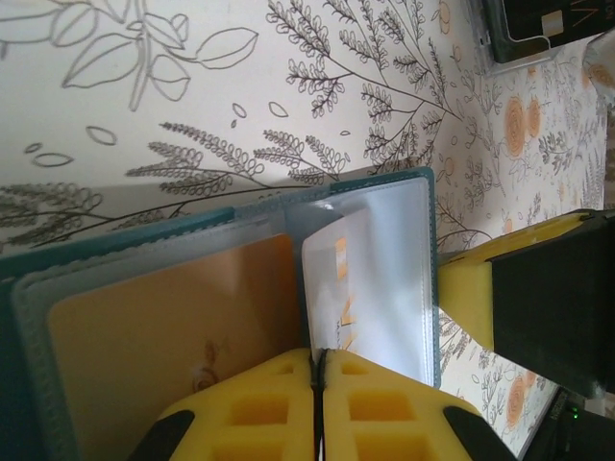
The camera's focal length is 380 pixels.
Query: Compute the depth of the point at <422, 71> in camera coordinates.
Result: About 16.0 cm.
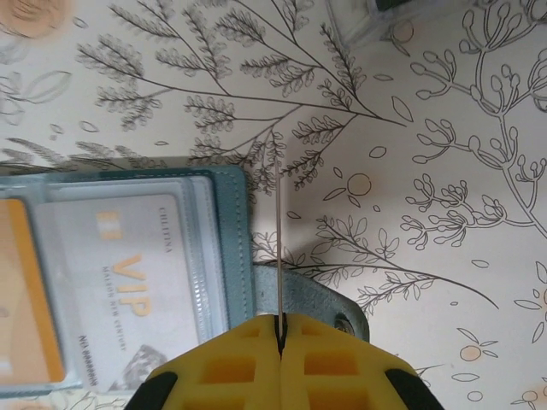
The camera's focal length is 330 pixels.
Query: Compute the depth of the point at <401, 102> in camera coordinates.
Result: About 12.0 cm.
